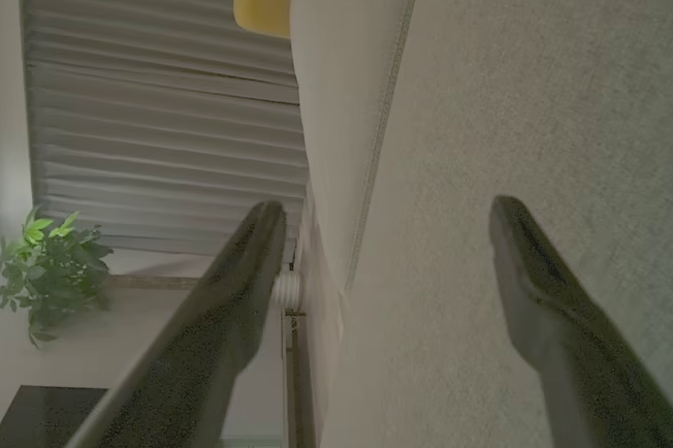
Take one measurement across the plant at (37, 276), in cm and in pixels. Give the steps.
True span ≈ 70.0 cm
Edges: (1, 298), (98, 241)
Span in the image = √((98 - 1)² + (298 - 241)²) = 113 px
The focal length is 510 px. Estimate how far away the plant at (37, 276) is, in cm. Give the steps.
Distance from the camera = focal length · true span / span in the image = 510 · 70.0 / 113 = 315.9 cm
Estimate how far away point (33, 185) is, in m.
3.854
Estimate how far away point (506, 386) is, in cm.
19.9
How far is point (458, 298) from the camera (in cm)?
24.0
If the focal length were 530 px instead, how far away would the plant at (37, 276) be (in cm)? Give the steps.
Distance from the camera = focal length · true span / span in the image = 530 · 70.0 / 113 = 328.3 cm
